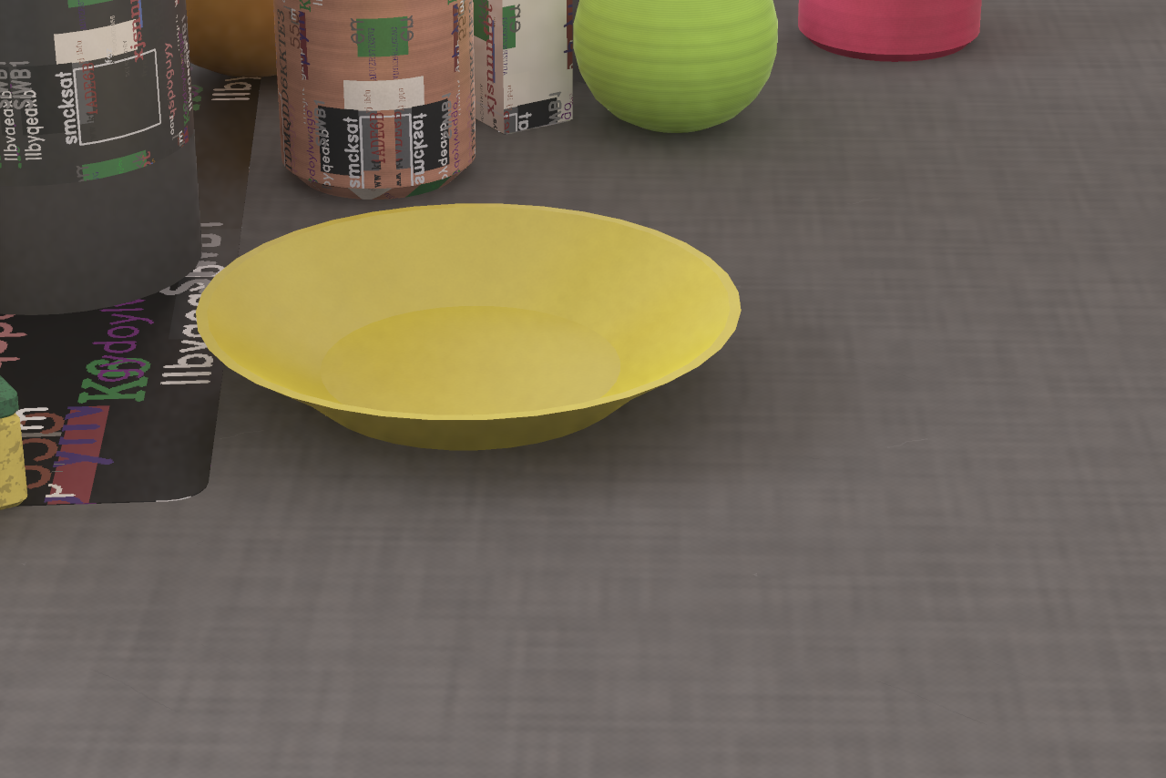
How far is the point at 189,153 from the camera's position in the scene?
784 mm

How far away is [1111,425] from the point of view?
69.9cm

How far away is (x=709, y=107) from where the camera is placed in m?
0.88

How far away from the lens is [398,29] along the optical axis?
32.34 inches

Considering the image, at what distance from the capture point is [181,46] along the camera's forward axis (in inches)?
30.30

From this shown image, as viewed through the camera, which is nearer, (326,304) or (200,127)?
(326,304)

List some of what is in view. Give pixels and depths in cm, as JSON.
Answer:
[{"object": "plate", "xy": [468, 320], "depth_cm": 75.3}]

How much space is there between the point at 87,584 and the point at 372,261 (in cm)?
17.4

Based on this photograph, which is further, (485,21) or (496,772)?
(485,21)

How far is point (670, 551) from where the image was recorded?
2.090 ft

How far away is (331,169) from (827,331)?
0.18m

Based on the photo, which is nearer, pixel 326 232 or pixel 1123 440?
pixel 1123 440

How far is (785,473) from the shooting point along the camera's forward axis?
26.56 inches

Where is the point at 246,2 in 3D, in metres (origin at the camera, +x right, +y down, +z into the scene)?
(-0.117, -0.135, 0.917)

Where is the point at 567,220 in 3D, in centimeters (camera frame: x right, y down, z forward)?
(-0.5, -5.0, 77.5)

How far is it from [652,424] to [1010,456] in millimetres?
94

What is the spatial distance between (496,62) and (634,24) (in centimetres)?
5.4

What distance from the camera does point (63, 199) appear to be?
29.62 inches
